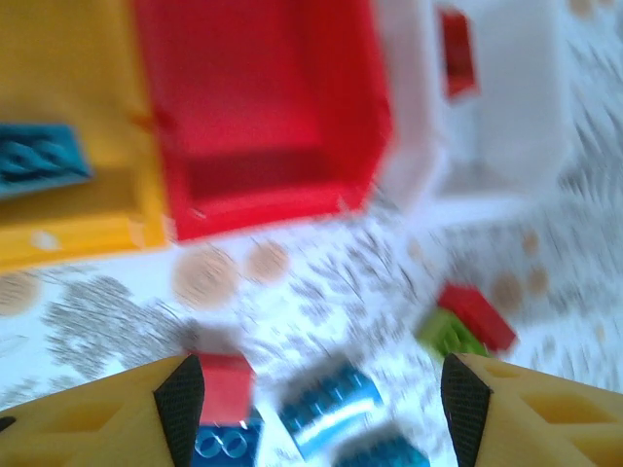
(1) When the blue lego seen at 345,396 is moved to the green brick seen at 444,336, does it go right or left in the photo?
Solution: right
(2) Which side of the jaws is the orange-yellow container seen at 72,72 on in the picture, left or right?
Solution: left
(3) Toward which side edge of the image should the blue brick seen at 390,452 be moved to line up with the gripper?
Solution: left
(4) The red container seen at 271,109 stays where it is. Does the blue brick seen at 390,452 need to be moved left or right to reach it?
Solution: left
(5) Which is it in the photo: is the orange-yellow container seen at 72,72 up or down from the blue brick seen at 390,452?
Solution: up
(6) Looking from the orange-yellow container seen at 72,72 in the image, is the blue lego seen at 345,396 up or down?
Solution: down
